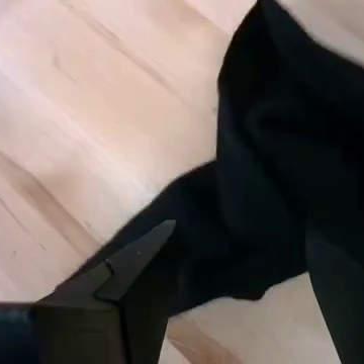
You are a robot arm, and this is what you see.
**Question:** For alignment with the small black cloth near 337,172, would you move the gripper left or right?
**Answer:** right

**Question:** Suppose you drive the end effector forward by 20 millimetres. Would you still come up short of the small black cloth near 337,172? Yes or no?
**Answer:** yes

